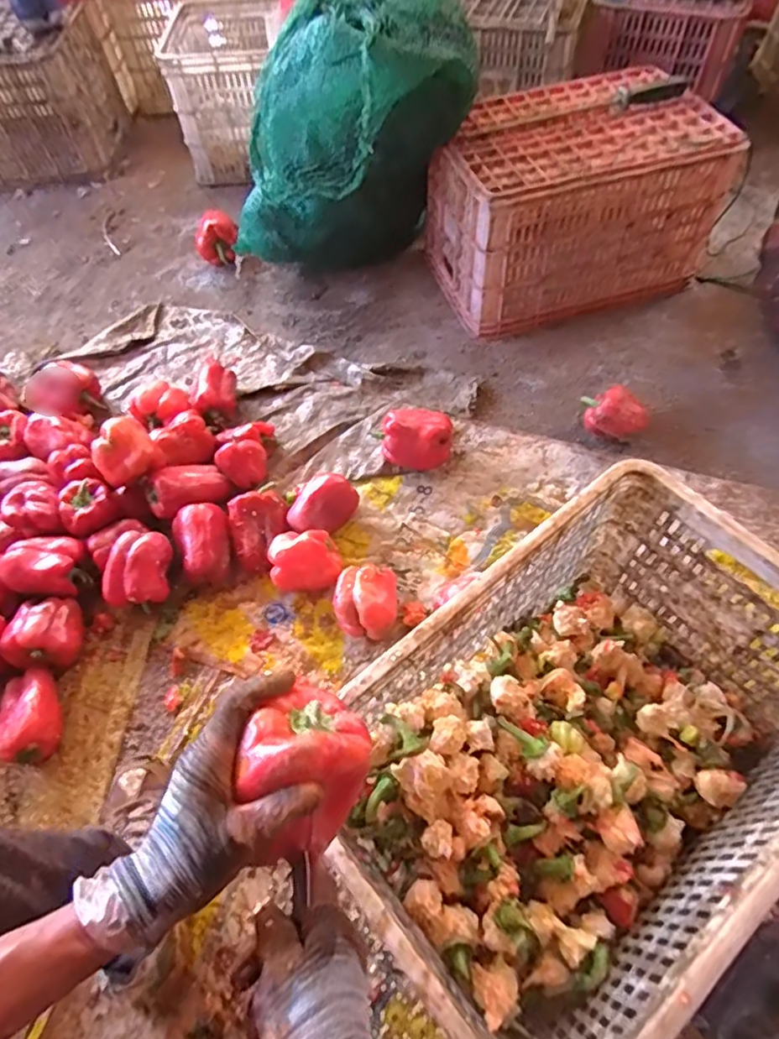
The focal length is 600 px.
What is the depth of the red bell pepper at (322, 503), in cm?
97.8
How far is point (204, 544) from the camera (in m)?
0.91
